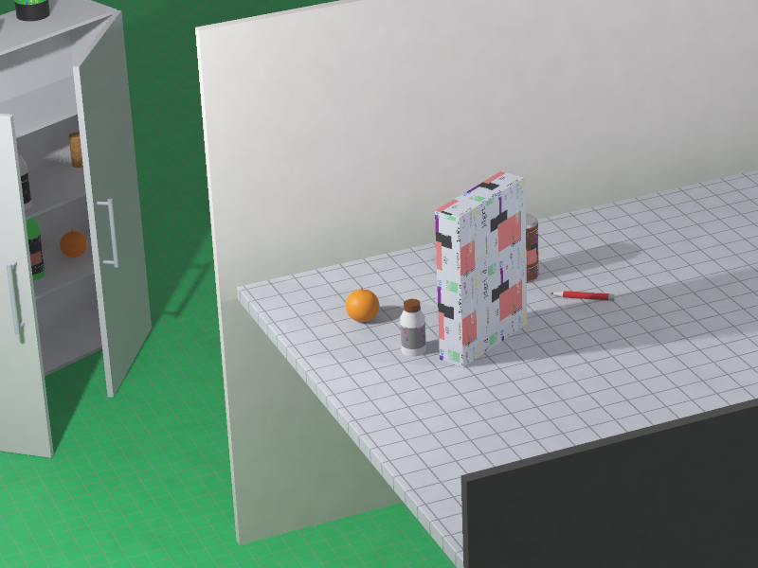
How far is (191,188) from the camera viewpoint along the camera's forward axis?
659.1cm

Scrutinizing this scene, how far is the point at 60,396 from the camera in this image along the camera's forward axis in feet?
18.405

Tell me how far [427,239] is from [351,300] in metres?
0.444

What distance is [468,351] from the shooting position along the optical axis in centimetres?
435.0

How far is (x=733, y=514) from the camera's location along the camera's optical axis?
393.0cm

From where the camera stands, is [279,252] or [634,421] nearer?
[634,421]

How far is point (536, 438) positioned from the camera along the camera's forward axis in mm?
4123

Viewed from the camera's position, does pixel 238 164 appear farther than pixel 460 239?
Yes

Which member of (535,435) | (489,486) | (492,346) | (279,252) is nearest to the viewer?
(489,486)

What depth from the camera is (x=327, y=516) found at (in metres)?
5.085

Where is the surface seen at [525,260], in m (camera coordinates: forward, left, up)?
(4.423, -0.267, 0.042)

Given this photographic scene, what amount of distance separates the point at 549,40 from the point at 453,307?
0.757 meters

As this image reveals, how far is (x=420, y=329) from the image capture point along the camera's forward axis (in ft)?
14.354

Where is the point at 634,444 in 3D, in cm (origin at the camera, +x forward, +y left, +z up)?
(378.5, -39.9, -25.1)

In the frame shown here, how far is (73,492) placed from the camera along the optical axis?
523.4cm

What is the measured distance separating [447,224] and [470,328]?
0.212m

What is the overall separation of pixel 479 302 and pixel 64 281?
5.279 feet
